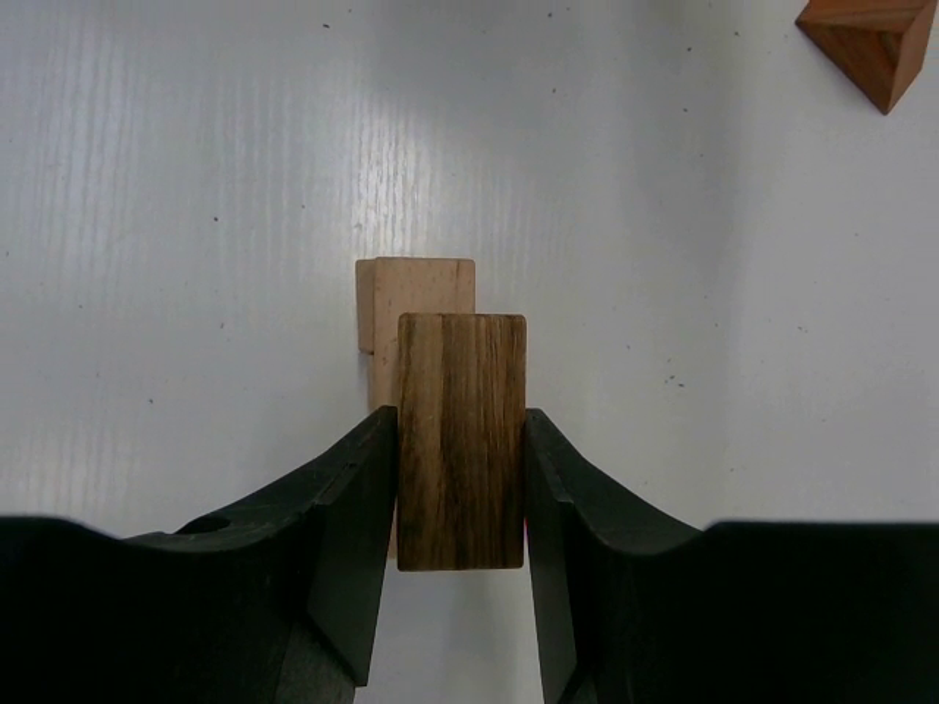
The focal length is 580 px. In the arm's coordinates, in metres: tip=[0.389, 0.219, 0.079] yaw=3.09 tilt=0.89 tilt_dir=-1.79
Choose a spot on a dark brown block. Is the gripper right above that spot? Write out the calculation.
Dark brown block: at (461, 363)
Going straight down, the gripper lands at: (459, 421)
Offset right in the picture ≈ -0.003 m
Offset up in the picture ≈ 0.015 m
Picture right, in the arm's axes = (cos(yaw), sin(yaw)) = (cos(3.09), sin(3.09)) = (-0.999, 0.052)
Picture up, in the arm's axes = (-sin(yaw), cos(yaw)) = (-0.052, -0.999)
Move = offset right × picture right + offset up × picture up = -0.003 × (-0.999, 0.052) + 0.015 × (-0.052, -0.999) = (0.002, -0.015) m
Target = tip + move = (0.389, 0.219) + (0.002, -0.015) = (0.391, 0.204) m
Distance to move = √(0.002² + (-0.015)²) = 0.015 m
Lined up (within 0.02 m)? 0.015 < 0.02, so yes
